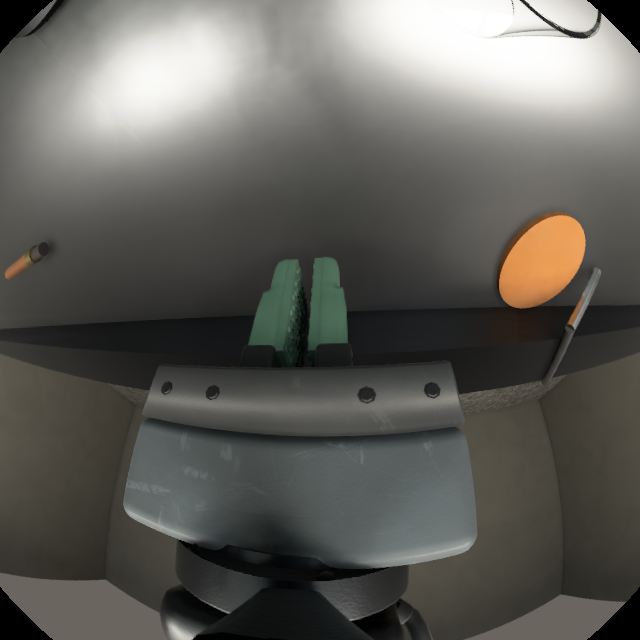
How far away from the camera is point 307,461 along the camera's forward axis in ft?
0.168

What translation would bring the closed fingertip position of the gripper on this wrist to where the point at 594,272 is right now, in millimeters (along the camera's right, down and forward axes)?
(262, -27, 0)

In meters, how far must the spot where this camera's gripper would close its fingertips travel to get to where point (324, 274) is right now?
0.026

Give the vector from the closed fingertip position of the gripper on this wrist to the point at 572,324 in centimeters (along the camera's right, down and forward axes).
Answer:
(21.0, 2.1, 0.0)

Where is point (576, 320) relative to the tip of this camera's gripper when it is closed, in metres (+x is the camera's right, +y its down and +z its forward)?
(0.216, 0.018, -0.001)

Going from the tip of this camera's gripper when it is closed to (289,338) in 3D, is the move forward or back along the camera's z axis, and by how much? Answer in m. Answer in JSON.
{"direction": "back", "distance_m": 0.040}

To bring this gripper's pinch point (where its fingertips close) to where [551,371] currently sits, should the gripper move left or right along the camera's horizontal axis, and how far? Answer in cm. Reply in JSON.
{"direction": "right", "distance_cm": 25.0}

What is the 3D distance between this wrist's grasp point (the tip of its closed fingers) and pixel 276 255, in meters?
0.045

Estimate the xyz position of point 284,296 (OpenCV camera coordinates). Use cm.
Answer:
(-1.4, -0.9, 10.0)

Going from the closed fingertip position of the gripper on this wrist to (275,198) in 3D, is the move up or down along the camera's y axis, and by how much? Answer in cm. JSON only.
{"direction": "up", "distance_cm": 5.1}

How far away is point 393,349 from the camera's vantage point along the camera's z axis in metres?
0.170

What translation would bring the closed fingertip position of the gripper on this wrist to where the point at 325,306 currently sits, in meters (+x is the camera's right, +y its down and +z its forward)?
(0.007, 0.012, -0.038)

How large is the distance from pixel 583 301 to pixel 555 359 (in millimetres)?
66

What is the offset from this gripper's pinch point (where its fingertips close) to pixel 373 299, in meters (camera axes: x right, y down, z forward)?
(0.045, 0.002, 0.056)

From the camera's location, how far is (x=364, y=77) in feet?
0.248

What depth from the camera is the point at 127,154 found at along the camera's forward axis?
0.315 ft

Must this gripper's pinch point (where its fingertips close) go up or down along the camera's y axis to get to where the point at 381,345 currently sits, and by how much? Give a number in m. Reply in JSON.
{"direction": "down", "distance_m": 0.035}

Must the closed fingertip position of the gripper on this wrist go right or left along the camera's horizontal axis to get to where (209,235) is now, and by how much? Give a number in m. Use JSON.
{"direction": "left", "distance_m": 0.067}
